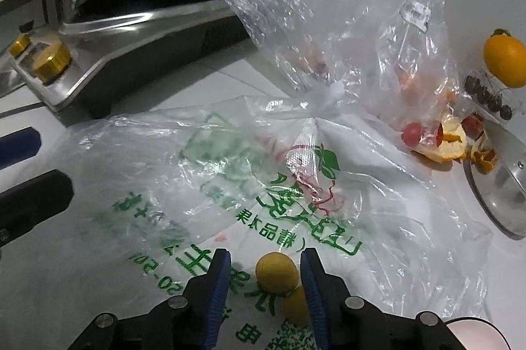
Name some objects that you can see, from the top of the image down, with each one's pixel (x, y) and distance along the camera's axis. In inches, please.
red fruit: [411, 135]; 8.9 in
yellow round fruit: [275, 272]; 5.3 in
yellow round fruit: [294, 305]; 5.1 in

